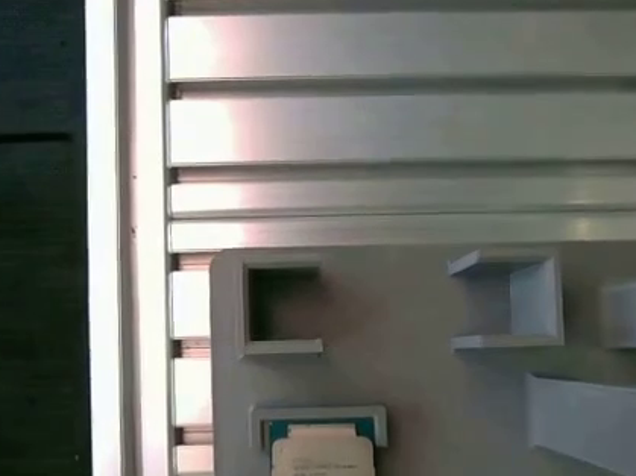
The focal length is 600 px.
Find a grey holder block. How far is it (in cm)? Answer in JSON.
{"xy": [513, 287], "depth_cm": 26.5}
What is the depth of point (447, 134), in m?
0.278
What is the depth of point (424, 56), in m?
0.278
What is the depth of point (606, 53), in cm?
27.9
